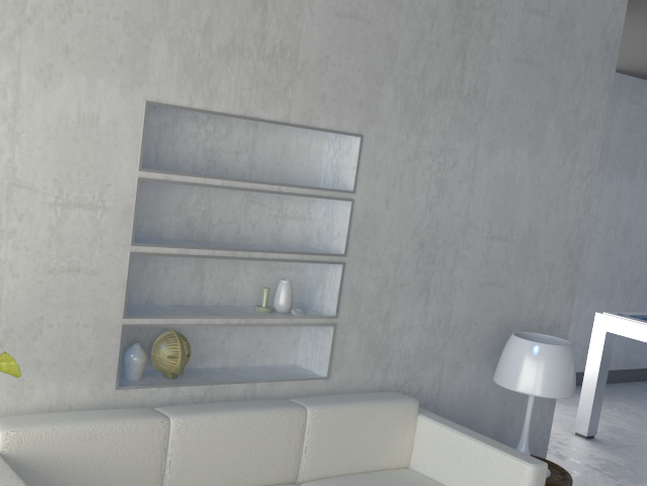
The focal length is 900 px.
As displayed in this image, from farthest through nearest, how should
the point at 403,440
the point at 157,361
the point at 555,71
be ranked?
1. the point at 555,71
2. the point at 403,440
3. the point at 157,361

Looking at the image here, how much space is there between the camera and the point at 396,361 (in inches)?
151

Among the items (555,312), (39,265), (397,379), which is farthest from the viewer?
(555,312)

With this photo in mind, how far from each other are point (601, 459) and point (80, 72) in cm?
401

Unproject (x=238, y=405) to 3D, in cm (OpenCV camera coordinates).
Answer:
(-30, 58, 317)

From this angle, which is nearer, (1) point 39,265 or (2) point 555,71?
(1) point 39,265

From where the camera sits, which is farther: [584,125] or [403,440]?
[584,125]

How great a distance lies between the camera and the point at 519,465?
3.21 meters

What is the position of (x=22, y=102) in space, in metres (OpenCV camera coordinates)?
(-0.91, -0.42, 2.72)

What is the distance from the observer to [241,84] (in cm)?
317

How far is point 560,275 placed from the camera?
4408 millimetres

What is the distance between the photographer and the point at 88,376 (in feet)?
9.80

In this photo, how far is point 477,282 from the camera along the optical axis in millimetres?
4062

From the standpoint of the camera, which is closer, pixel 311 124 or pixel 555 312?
pixel 311 124

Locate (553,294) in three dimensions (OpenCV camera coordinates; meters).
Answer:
(1.12, 0.25, 4.40)

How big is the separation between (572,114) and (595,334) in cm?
202

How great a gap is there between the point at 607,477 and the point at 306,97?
9.96 feet

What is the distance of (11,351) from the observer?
282cm

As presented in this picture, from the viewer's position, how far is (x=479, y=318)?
411 centimetres

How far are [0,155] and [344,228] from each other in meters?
1.39

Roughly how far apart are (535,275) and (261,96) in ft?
5.77

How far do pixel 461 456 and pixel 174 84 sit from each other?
5.73 ft

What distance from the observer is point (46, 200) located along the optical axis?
281 cm
